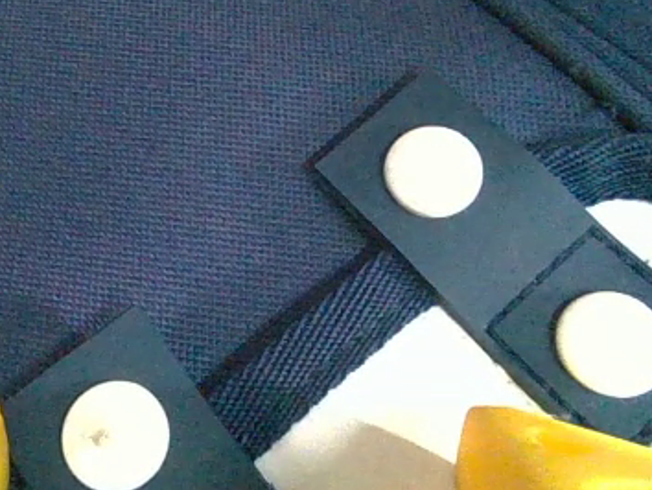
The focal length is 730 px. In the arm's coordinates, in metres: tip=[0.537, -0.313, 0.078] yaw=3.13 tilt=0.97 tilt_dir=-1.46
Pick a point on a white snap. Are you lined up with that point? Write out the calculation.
White snap: pixel (118, 439)
Where the gripper would land, going straight down: (235, 445)
Offset right in the image ~ -0.015 m
Offset up in the image ~ 0.001 m
Image right, in the arm's axes = (cos(yaw), sin(yaw)) = (cos(3.13), sin(3.13)) = (-1.000, 0.012)
Image up, in the arm's axes = (-sin(yaw), cos(yaw)) = (-0.012, -1.000)
Move = offset right * image right + offset up * image up = -0.015 * (-1.000, 0.012) + 0.001 * (-0.012, -1.000) = (0.015, -0.001) m
Target = tip + move = (0.537, -0.313) + (0.015, -0.001) = (0.552, -0.314) m
Distance to move = sqrt(0.015**2 + (-0.001)**2) = 0.015 m
Lined up (within 0.02 m)? 0.015 < 0.02, so yes
